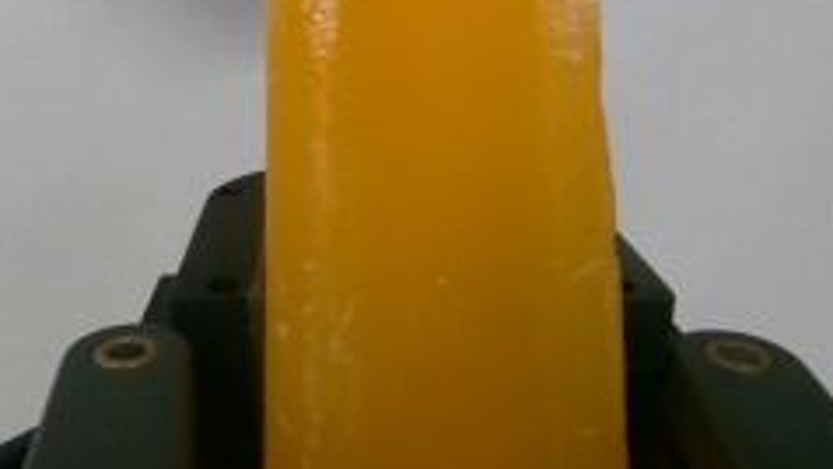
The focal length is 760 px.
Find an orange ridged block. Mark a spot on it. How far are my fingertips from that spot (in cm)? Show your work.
Where the fingertips would meet: pixel (373, 223), depth ≈ 10.8 cm
Orange ridged block: pixel (449, 446), depth ≈ 7.1 cm
Ahead = object depth - fingertip depth = 7.1 - 10.8 = -3.7 cm
Right of the fingertips ≈ 0.6 cm
Down from the fingertips ≈ 2.2 cm
Distance = √(ahead² + right² + down²) = √((-3.7)² + 0.6² + 2.2²) = 4.3 cm
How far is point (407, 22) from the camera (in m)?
0.077
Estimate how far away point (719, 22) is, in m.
0.233
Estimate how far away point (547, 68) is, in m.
0.076
